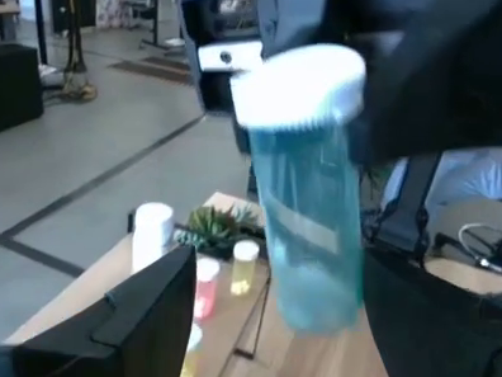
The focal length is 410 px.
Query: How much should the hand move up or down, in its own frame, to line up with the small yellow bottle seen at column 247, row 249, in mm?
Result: down 157
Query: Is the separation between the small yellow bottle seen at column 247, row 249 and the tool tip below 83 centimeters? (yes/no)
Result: Yes
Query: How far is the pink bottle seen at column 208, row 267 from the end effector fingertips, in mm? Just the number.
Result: 325
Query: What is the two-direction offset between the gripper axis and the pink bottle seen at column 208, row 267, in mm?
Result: left 53, down 160
